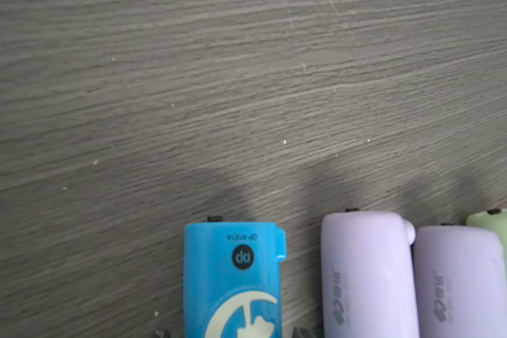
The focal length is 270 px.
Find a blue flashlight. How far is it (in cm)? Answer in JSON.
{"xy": [232, 287], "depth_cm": 8.1}
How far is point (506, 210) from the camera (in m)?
0.151
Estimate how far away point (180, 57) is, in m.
0.122
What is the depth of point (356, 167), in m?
0.147
